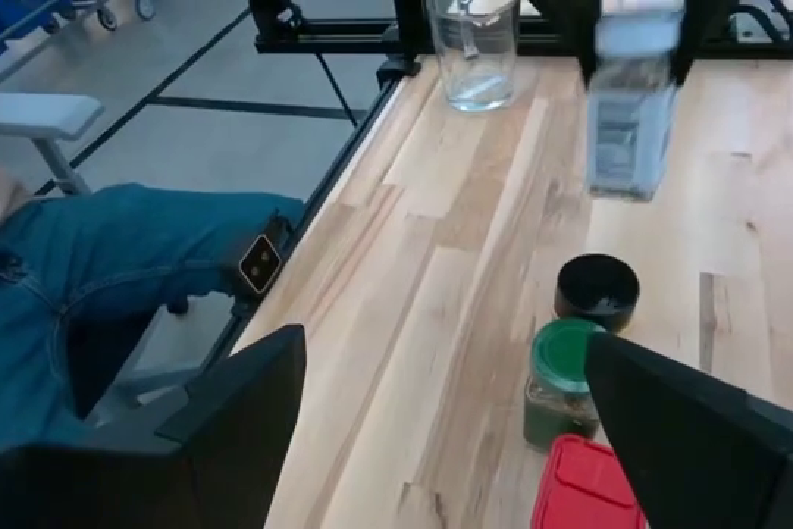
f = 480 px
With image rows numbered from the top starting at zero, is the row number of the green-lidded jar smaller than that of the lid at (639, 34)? no
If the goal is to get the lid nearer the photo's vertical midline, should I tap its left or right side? right
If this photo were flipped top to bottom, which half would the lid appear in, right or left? right
